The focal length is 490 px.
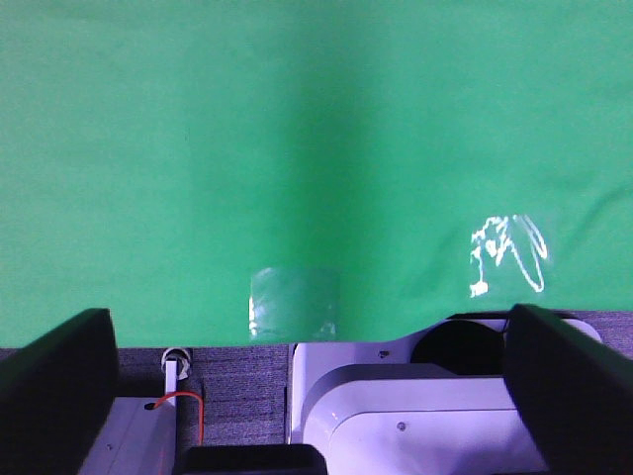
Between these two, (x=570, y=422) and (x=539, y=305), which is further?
(x=539, y=305)

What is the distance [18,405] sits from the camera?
0.269ft

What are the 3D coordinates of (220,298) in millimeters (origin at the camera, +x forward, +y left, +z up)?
(339, 66, -57)

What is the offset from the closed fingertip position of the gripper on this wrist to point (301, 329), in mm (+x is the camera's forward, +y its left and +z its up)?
(225, 9, -48)

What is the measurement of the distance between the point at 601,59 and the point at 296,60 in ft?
0.662

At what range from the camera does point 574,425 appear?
9.5 cm

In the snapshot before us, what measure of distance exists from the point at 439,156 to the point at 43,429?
0.951 ft

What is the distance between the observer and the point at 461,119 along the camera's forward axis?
0.330 m

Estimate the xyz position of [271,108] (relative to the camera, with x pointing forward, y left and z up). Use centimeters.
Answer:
(32.0, 2.8, 7.1)

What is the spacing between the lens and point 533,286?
1.157 feet

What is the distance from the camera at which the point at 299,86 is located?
0.319 metres

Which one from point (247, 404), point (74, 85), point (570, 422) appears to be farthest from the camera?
point (247, 404)

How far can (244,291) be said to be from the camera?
0.340 m

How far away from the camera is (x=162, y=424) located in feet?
3.719

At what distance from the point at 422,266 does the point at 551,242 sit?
9.2 centimetres

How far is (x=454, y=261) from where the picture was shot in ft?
1.134

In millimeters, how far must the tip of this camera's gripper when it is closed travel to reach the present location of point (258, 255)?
219

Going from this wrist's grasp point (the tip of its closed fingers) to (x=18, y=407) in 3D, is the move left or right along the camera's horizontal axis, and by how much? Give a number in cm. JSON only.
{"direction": "left", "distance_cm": 4.9}

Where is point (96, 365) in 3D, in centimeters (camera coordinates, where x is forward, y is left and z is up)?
(10.9, 4.8, -3.3)

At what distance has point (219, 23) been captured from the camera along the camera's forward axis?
0.309m

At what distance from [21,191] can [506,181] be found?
1.057 ft

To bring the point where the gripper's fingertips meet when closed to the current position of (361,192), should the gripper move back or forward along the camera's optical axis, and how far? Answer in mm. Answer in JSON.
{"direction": "forward", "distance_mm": 213}

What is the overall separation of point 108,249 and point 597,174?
1.112 ft

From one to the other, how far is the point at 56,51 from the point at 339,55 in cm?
17.6

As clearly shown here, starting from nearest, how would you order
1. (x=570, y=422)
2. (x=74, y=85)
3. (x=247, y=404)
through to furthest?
1. (x=570, y=422)
2. (x=74, y=85)
3. (x=247, y=404)

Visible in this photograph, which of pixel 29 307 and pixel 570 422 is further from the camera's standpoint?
pixel 29 307

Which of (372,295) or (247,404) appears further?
(247,404)
